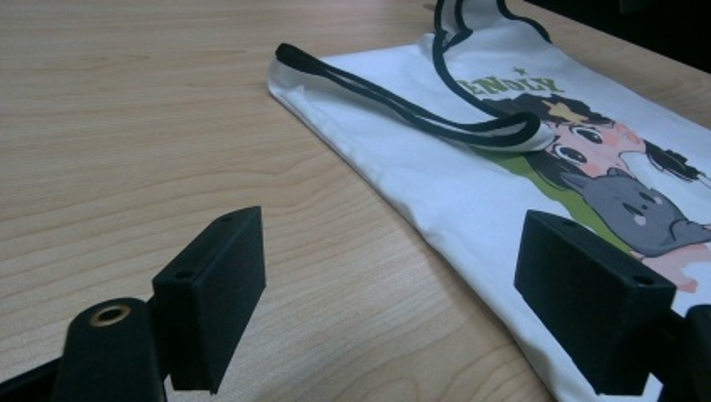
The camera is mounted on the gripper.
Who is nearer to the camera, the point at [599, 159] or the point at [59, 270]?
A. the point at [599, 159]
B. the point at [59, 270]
B
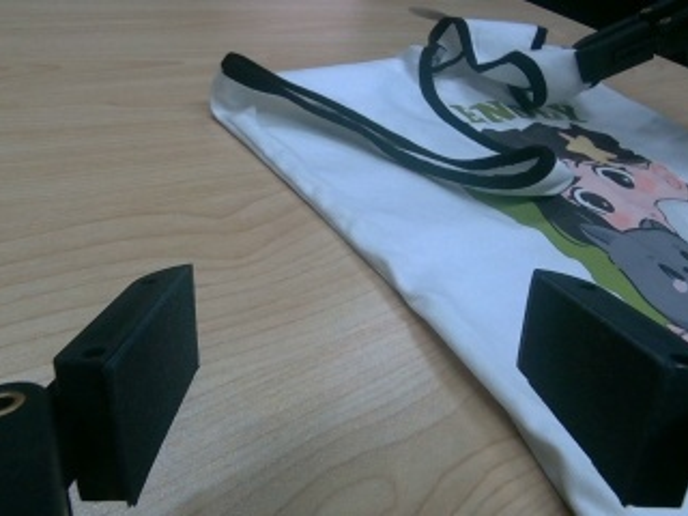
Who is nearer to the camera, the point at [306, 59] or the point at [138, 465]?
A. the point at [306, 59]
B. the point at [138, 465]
B
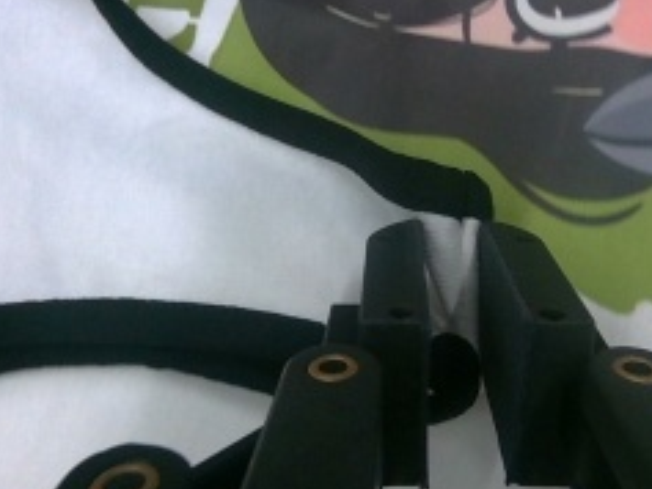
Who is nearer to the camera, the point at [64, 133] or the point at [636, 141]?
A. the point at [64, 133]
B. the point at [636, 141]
B
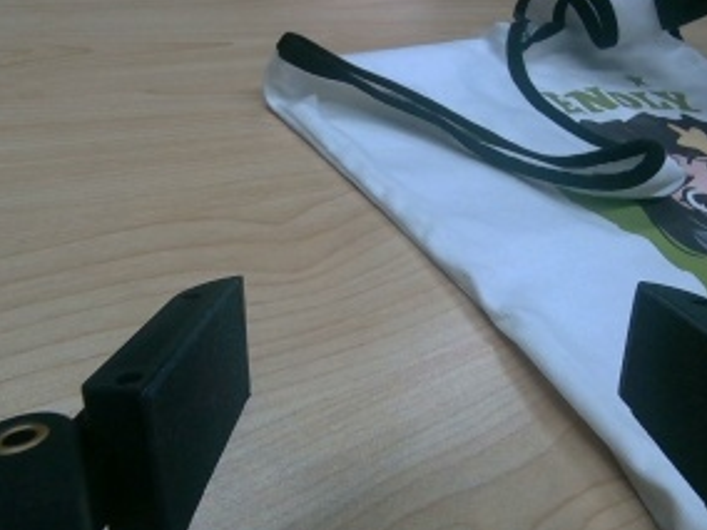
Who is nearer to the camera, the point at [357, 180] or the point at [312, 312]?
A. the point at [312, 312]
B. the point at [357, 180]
A
